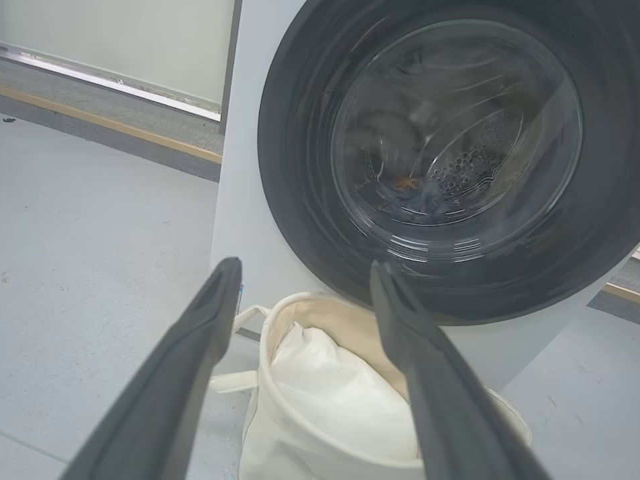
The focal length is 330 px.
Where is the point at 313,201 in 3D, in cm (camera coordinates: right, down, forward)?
(-1.2, -5.7, 48.4)

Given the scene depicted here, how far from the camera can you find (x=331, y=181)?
0.495 m

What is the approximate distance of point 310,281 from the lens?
1.929ft

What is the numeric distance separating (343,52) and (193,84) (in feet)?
4.199

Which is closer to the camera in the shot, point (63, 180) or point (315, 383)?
point (315, 383)

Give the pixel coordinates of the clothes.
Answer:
[405, 191]

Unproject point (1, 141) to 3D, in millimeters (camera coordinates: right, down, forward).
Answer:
(-1190, -370, 1151)

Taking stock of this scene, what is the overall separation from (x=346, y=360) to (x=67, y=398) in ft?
1.537

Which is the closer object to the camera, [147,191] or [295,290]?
[295,290]

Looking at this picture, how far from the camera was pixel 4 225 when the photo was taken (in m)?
0.806

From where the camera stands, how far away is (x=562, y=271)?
0.430 meters

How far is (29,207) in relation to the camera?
2.920 ft

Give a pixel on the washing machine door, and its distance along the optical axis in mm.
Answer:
(623,166), 362 mm

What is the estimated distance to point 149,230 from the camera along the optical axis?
0.939 m

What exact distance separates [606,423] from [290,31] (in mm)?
1050

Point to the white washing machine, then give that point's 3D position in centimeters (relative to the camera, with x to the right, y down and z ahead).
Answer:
(242, 199), at (-12.9, -6.6, 53.6)

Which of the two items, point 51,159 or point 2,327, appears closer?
point 2,327

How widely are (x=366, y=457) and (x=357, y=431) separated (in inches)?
6.55

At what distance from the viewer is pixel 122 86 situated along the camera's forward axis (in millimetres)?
1469

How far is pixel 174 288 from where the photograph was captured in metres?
0.777
